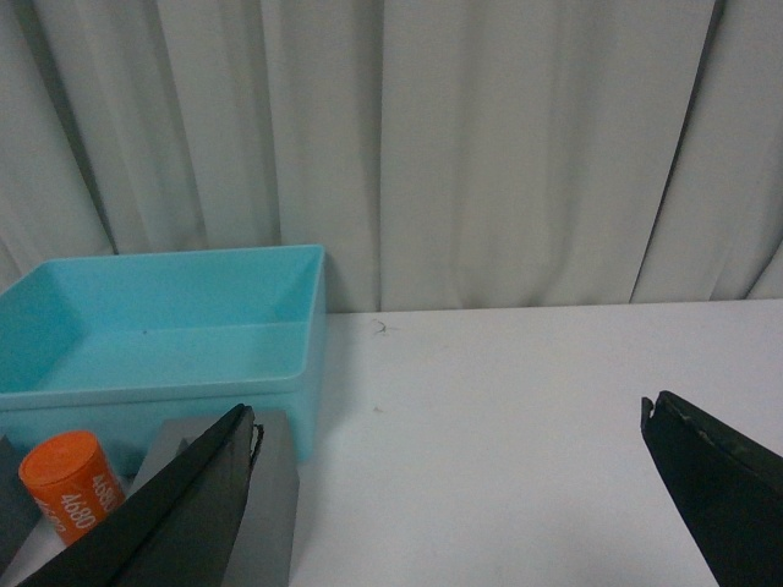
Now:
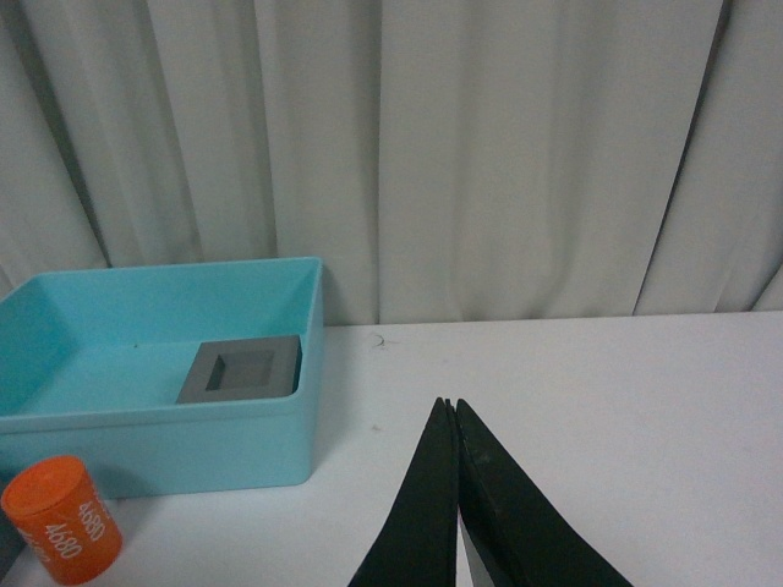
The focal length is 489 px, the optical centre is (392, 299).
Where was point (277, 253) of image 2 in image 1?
[280, 241]
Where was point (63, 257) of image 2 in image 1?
[71, 244]
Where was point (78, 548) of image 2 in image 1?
[92, 518]
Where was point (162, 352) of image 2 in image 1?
[168, 338]
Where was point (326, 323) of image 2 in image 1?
[328, 310]
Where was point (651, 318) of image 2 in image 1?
[648, 306]
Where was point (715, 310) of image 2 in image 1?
[710, 298]
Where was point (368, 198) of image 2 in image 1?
[370, 187]
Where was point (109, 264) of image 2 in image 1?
[116, 251]
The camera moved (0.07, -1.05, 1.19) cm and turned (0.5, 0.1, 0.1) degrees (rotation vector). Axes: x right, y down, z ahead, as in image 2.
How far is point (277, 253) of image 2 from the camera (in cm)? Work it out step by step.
Match in image 1: (280, 241)
Lens distortion: small
With the camera's turn undone = (280, 241) rotated by (-0.5, -0.1, -0.1) degrees = (279, 245)
Shift in y = 245 - 253 = -8 px, too small to triangulate
Depth by eye ≈ 55.8 cm
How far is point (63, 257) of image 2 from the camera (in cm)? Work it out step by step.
Match in image 1: (71, 244)
Lens distortion: small
With the camera's turn undone = (71, 244) rotated by (-0.5, -0.1, -0.1) degrees = (70, 249)
Shift in y = 249 - 257 = -8 px, too small to triangulate
Depth by eye ≈ 54.1 cm
